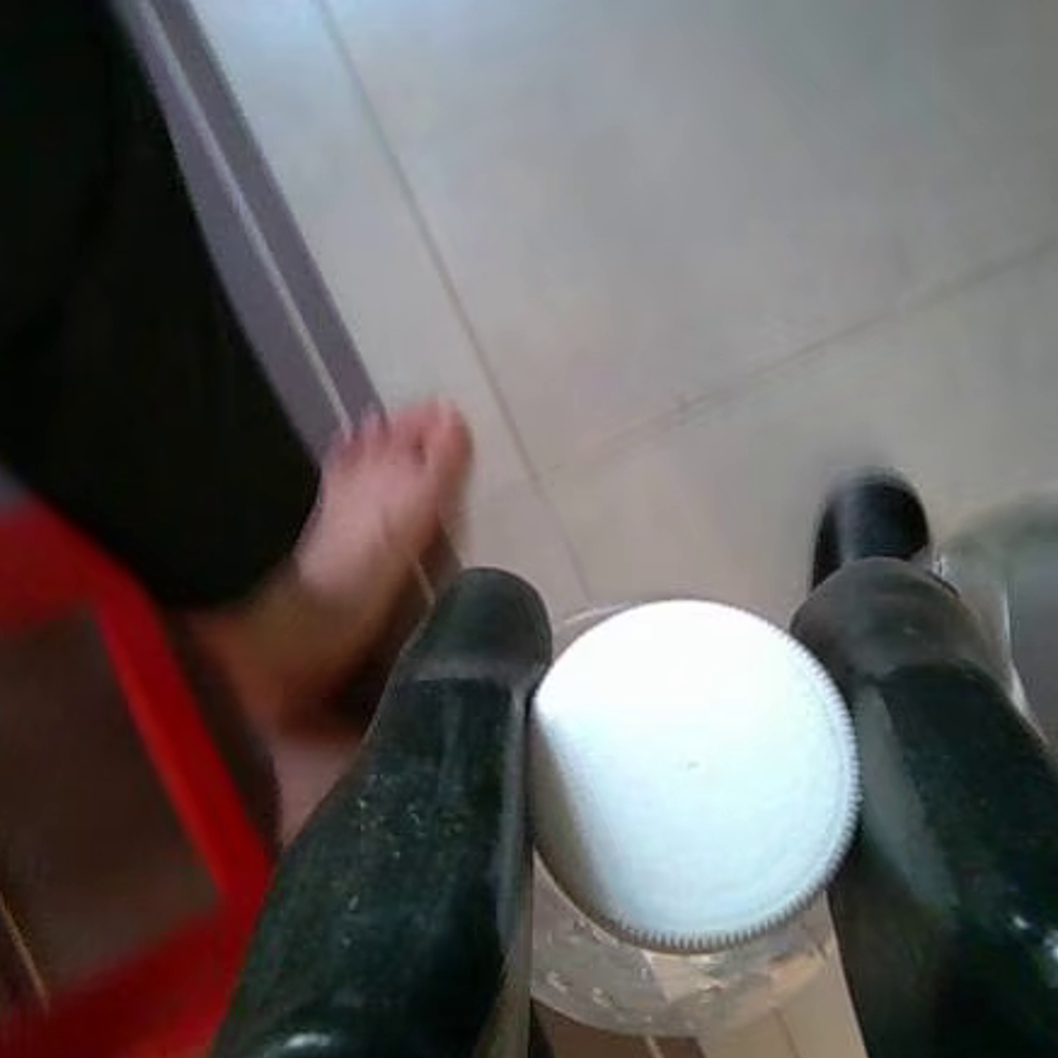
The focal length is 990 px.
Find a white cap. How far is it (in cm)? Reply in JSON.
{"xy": [693, 761], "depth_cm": 7.7}
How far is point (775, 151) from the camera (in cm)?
61.4
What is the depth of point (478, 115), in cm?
64.4
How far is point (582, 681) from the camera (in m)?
0.080
